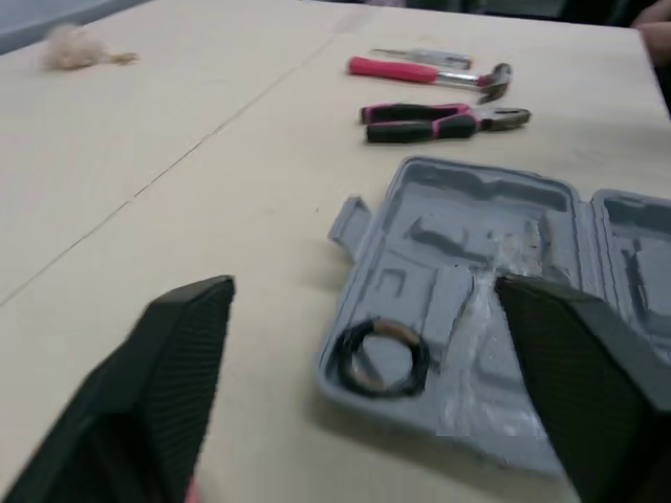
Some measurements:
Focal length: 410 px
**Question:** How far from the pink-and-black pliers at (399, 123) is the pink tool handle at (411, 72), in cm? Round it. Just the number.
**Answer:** 13

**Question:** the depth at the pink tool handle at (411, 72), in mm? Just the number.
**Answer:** 451

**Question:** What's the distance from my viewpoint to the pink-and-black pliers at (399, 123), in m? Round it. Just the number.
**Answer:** 0.36

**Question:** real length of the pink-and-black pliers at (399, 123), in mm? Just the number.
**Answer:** 143

